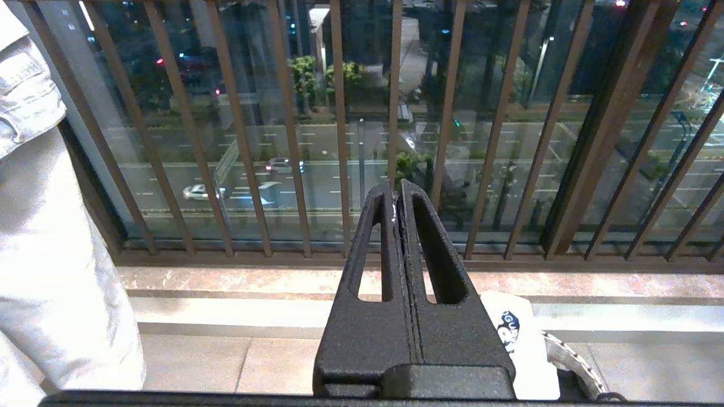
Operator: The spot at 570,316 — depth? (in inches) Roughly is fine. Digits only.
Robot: 48
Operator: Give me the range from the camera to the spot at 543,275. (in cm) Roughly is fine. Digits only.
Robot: 117
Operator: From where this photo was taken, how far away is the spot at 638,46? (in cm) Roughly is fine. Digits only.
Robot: 77
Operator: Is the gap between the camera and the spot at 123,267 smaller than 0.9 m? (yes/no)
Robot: no
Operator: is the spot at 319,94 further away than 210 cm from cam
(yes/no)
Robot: no
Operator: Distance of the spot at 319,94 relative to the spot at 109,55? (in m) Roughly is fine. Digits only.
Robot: 0.48
